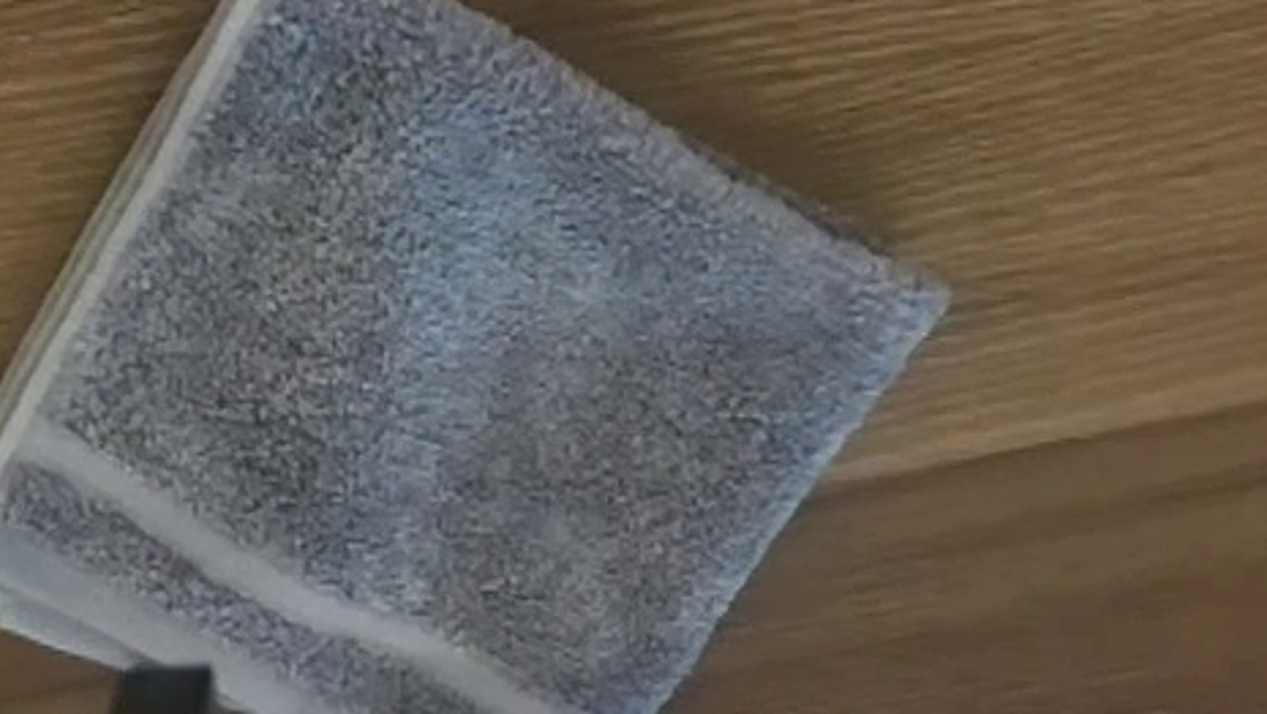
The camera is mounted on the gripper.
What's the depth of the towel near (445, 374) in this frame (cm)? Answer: 42.0 cm
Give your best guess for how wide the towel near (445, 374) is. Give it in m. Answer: 0.160 m
